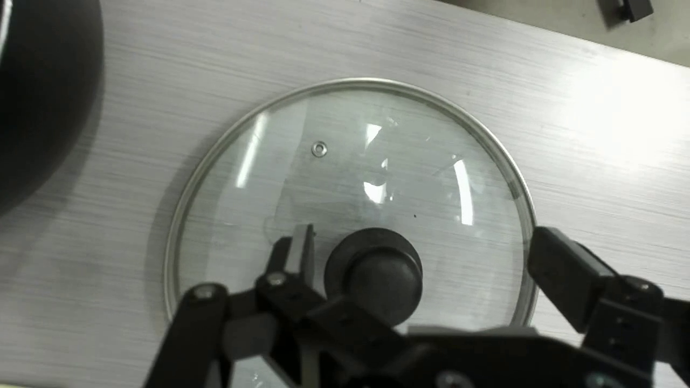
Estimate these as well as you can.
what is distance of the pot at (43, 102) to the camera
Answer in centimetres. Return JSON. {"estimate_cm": 18.2}
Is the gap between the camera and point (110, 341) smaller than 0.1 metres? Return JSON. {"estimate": false}
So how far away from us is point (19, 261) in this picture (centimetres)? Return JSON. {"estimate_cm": 23.7}
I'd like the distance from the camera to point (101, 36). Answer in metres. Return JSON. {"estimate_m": 0.220}
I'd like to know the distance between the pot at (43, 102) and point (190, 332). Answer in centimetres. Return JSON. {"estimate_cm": 15.5}
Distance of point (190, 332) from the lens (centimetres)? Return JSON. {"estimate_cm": 9.3}
